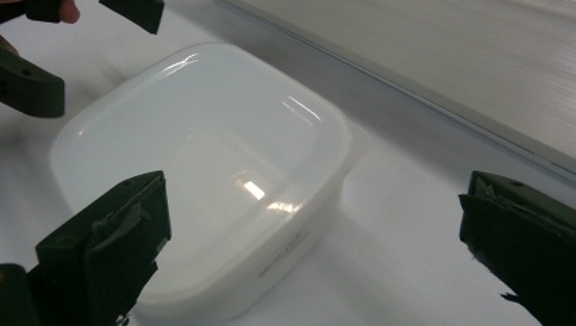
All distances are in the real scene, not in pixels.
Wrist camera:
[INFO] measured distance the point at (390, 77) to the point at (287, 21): 11.2cm
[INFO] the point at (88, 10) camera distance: 35.7cm
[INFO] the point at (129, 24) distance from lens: 32.9cm
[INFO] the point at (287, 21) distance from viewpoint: 27.5cm
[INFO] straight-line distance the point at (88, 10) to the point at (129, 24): 7.5cm
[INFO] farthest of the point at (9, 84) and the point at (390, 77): the point at (390, 77)
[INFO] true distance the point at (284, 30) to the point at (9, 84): 21.3cm
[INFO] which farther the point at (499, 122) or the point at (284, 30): the point at (284, 30)
